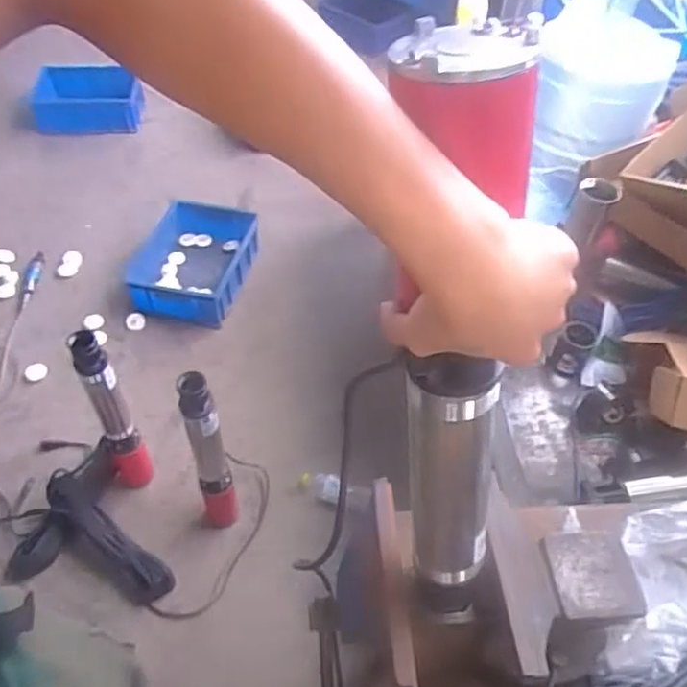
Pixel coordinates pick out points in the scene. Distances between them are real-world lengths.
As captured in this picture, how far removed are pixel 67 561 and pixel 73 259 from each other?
112.7 centimetres

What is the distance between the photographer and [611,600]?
0.657 m

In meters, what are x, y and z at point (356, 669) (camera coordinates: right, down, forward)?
(0.026, 0.648, 1.302)

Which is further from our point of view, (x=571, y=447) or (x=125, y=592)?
(x=125, y=592)

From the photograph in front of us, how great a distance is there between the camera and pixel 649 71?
4.007 ft

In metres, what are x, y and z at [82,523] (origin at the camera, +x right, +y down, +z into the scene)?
(-0.618, 0.425, 1.547)

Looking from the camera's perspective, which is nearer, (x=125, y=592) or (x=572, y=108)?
(x=572, y=108)

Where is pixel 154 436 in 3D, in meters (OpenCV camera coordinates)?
(-0.519, 0.255, 1.798)

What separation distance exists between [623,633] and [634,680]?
47mm

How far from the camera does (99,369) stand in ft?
4.383

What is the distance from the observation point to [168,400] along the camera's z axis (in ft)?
6.133

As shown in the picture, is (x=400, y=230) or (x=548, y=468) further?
(x=548, y=468)

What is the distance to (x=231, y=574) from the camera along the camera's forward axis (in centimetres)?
155.8

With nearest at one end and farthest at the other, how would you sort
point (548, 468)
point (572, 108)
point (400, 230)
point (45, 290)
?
point (400, 230) → point (548, 468) → point (572, 108) → point (45, 290)

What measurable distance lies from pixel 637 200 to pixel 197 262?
4.902ft

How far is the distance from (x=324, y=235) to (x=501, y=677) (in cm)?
177.9

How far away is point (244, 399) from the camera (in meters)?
1.855

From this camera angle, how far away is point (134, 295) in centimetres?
201.2

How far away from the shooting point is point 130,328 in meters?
2.035

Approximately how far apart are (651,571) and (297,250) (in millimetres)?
1725

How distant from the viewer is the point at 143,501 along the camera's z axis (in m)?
1.675

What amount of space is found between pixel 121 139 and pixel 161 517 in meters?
1.668

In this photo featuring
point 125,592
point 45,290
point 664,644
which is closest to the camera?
point 664,644
